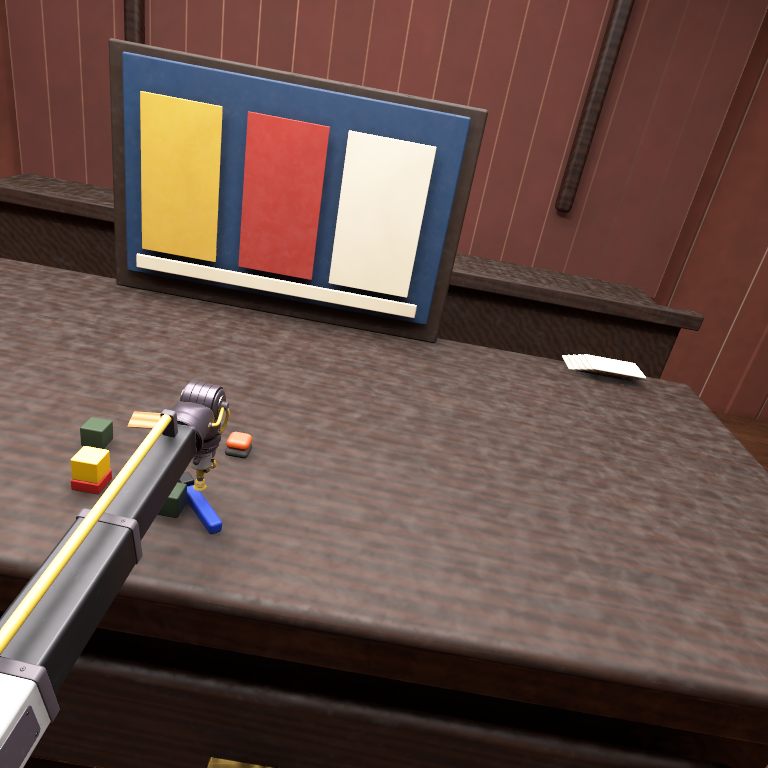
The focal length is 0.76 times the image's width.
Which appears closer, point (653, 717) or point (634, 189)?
point (653, 717)

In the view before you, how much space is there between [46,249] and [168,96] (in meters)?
1.634

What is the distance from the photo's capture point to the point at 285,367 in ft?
5.910

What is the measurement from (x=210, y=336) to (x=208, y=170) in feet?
1.782

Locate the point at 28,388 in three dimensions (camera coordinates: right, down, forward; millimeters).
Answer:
(-879, 11, 1456)

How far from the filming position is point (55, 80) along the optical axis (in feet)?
12.197

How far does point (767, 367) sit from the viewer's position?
459.4cm

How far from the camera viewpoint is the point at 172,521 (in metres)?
1.129

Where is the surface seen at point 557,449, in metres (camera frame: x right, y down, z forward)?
(0.482, 0.182, 1.635)

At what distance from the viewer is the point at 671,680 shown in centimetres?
100.5

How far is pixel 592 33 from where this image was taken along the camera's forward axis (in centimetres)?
342.2

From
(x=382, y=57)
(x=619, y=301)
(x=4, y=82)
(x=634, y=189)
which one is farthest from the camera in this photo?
(x=4, y=82)

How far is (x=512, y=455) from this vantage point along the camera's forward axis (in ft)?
5.132

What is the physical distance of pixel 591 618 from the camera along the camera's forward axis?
109.0 centimetres

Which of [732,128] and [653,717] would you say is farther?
[732,128]

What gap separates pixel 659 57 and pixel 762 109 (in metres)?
0.937

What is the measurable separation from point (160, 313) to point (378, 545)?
1.258m

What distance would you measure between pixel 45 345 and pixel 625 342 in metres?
2.620

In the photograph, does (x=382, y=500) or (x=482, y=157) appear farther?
(x=482, y=157)

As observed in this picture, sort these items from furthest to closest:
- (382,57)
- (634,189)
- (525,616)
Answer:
(634,189), (382,57), (525,616)

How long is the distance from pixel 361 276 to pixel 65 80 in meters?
2.983

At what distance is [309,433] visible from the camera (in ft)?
4.892

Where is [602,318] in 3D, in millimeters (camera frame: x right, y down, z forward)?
(1119, -335, 3015)
